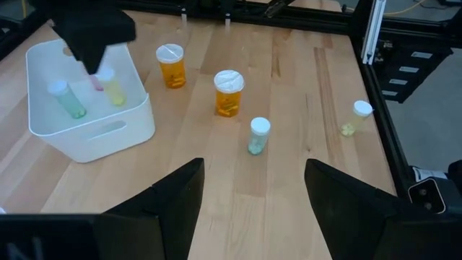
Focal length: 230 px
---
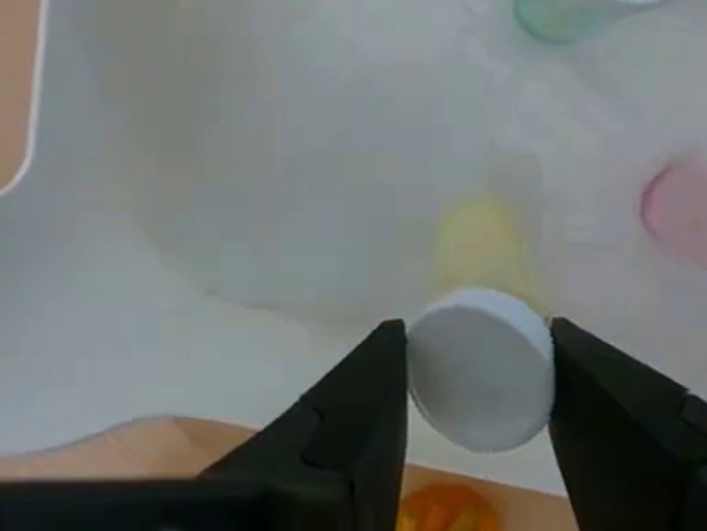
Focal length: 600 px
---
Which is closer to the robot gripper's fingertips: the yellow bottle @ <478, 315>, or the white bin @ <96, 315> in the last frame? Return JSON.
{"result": "yellow bottle"}

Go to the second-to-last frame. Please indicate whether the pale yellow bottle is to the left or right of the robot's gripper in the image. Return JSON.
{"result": "right"}

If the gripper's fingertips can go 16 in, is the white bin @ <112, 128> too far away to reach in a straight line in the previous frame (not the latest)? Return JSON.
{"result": false}

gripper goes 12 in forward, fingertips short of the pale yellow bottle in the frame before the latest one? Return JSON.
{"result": false}

